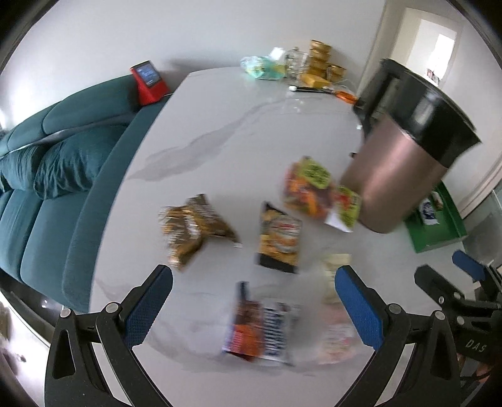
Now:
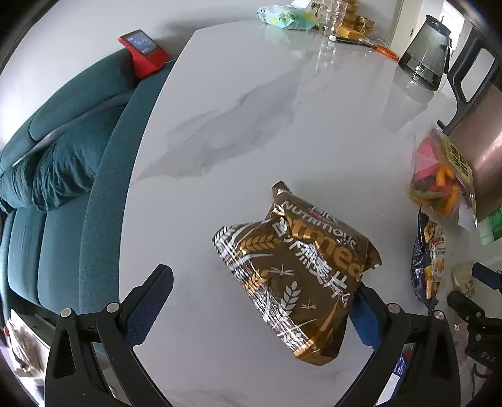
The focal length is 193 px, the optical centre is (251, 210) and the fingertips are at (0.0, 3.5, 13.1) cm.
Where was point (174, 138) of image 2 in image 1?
[149, 161]
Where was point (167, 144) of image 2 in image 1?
[145, 164]
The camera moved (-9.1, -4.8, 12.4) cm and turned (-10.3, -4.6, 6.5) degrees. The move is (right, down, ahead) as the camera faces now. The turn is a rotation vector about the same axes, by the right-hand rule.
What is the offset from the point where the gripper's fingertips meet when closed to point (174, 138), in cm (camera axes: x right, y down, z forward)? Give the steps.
Match in image 1: (149, 161)
Lens distortion: too large to triangulate
Estimated depth ≈ 17.1 cm
Right of the camera ≈ -7.7 cm
Down from the camera ≈ -7.2 cm
From the fingertips = (right, down, depth) − fingertips = (-7.7, -7.2, 17.1) − (0.0, 3.5, 13.1) = (-7.7, -10.7, 4.0) cm
Between the fingers? no
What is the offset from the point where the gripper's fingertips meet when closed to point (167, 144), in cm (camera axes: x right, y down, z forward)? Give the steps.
Match in image 1: (145, 164)
Lens distortion: too large to triangulate
Estimated depth ≈ 16.7 cm
Right of the camera ≈ -8.2 cm
Down from the camera ≈ -6.4 cm
From the fingertips = (right, down, depth) − fingertips = (-8.2, -6.4, 16.7) − (0.0, 3.5, 13.1) = (-8.2, -9.9, 3.6) cm
Between the fingers? no
